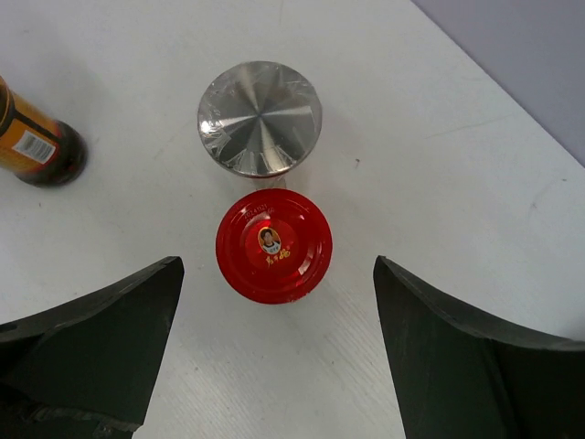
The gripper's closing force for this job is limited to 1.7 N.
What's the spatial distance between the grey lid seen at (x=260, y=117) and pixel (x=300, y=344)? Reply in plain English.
My estimate is 208 millimeters.
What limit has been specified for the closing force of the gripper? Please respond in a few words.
1.7 N
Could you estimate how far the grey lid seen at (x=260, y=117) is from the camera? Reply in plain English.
Looks like 194 millimeters.
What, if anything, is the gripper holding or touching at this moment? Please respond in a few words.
Nothing; the fingers are open.
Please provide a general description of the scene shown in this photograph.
The photograph looks down on a pale surface bearing a round red lid with a small portrait on it and, just beyond, a round silver metallic top. A dark container with an orange label and a barcode is partly visible at the left edge. Two dark gripper fingers extend into view from the lower corners.
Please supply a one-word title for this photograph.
Lids
